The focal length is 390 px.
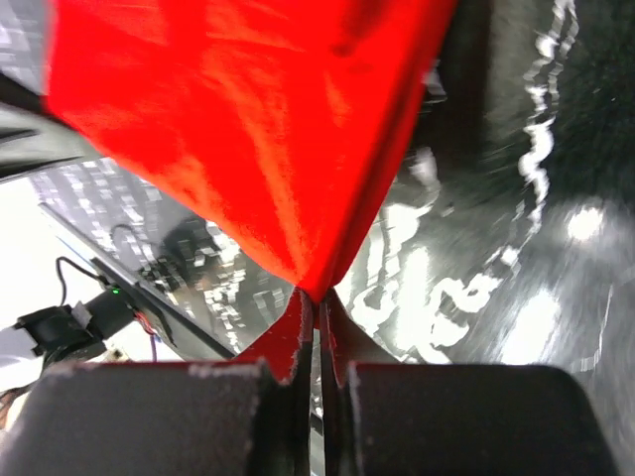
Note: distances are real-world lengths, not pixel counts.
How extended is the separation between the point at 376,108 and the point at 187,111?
0.11m

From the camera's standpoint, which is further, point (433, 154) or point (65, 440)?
point (433, 154)

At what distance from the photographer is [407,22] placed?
0.396 feet

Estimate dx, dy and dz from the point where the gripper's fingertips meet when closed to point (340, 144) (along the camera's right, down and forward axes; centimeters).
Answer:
(0.9, -5.8, 0.6)

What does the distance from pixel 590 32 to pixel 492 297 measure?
0.10 metres

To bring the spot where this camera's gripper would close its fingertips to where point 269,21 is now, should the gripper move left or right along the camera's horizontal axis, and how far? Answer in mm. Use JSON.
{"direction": "left", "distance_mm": 19}

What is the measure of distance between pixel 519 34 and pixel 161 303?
0.52 meters

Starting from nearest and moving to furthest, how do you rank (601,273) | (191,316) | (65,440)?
(65,440)
(601,273)
(191,316)

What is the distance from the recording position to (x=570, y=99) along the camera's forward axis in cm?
10.8

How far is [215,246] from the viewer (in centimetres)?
31.0

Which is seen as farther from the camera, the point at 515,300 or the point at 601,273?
the point at 515,300

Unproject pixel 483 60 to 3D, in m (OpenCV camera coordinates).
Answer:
(0.049, -0.055, 0.117)

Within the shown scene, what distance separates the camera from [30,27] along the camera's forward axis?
312 mm

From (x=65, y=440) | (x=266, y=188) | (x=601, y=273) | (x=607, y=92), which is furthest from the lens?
(x=266, y=188)

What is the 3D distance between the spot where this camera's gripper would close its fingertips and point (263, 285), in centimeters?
14.9

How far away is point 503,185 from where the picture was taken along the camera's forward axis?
13.4cm

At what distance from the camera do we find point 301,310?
112 mm

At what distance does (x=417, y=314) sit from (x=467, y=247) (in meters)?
0.06

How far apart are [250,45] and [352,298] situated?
142mm

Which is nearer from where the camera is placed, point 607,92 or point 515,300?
point 607,92

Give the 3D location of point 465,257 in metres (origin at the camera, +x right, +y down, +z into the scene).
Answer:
(0.060, 0.006, 0.160)

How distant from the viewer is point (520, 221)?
0.14 m

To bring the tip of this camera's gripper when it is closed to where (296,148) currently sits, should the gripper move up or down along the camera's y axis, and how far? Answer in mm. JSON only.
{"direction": "up", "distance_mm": 60}

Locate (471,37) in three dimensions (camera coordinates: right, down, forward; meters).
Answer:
(0.045, -0.062, 0.115)

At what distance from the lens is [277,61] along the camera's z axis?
0.16 m

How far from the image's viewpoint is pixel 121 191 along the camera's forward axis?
1.261 ft

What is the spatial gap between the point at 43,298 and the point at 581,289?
3.133 feet
